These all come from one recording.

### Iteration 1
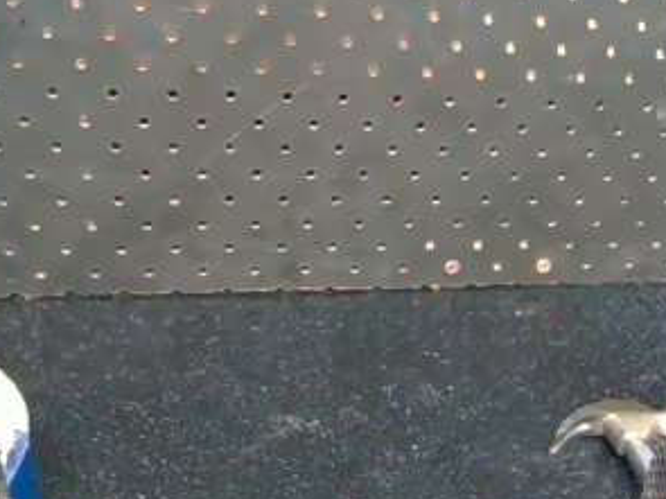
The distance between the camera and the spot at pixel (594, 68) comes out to 34 cm.

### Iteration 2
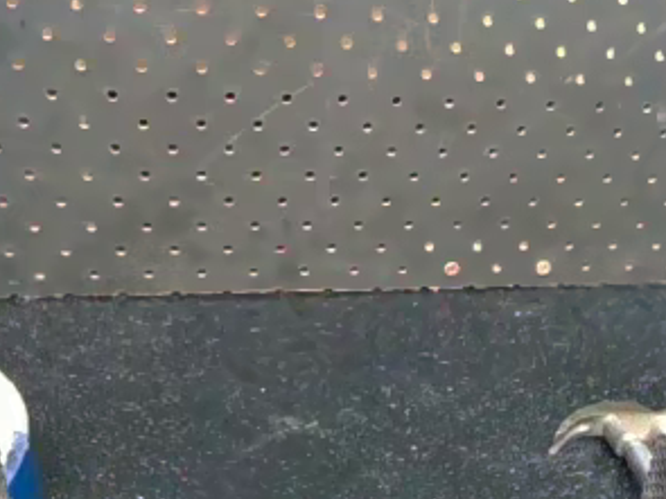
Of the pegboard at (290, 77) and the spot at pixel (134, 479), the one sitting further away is the pegboard at (290, 77).
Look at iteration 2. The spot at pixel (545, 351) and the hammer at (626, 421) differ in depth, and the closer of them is the hammer at (626, 421).
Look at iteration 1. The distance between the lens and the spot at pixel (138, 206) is 35 cm.
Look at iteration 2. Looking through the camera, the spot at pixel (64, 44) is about 31 cm away.
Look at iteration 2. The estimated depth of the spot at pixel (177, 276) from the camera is 37 cm.
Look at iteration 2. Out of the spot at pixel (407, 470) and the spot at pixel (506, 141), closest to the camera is the spot at pixel (407, 470).
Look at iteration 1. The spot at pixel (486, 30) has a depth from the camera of 33 cm.
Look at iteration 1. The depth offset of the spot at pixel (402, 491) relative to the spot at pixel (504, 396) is -5 cm.
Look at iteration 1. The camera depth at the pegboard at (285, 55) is 32 cm.
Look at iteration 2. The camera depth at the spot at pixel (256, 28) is 31 cm.
